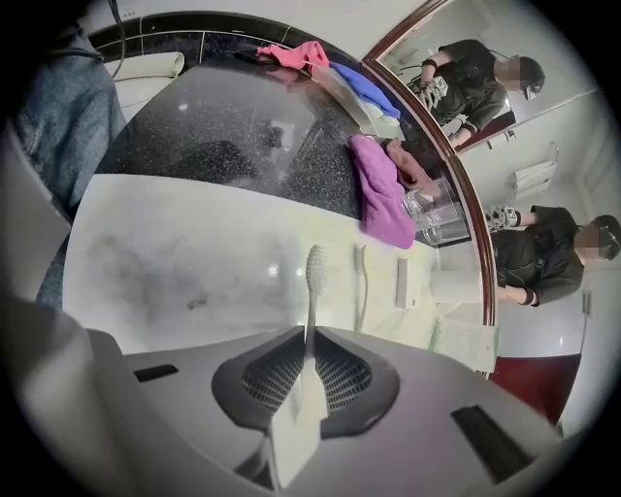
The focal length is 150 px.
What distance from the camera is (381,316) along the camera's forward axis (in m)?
0.171

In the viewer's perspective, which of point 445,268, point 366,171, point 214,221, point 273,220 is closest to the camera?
point 214,221

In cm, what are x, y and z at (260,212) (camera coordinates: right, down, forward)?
(-4.6, -3.6, 12.4)

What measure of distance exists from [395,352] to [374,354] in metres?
0.011

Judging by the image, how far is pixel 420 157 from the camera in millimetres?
328

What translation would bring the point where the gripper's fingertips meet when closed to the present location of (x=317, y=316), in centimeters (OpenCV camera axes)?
(1.2, 0.8, 2.5)

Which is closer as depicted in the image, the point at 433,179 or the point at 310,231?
the point at 310,231

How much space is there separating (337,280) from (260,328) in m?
0.086

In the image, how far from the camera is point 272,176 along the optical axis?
0.136 meters

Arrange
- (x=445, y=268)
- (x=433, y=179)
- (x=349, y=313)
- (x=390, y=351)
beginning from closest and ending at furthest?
(x=390, y=351) → (x=349, y=313) → (x=445, y=268) → (x=433, y=179)

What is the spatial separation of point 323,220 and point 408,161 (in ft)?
0.968

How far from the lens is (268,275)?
4.64 inches

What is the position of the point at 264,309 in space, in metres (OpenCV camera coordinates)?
(-0.039, 0.046, 0.111)

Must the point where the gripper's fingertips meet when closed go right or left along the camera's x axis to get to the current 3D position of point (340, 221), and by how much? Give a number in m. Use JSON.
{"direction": "right", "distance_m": 0.039}

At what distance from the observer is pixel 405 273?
0.632 feet

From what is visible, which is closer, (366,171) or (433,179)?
(366,171)

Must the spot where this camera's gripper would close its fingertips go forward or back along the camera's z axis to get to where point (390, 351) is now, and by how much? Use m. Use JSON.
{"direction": "back", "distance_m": 0.044}

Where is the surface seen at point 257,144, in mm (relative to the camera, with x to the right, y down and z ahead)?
(-60, -119, 134)

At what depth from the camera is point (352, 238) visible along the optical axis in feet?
0.558

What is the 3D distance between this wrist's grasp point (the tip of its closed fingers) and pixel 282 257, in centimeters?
5.6

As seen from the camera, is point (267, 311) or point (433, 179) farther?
point (433, 179)

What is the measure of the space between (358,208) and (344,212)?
0.028 metres

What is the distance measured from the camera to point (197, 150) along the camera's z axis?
102 mm

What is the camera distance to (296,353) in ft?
0.311

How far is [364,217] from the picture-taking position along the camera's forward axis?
0.584ft

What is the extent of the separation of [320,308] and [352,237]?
3.51 inches

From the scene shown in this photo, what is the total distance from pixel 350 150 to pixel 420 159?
0.304m
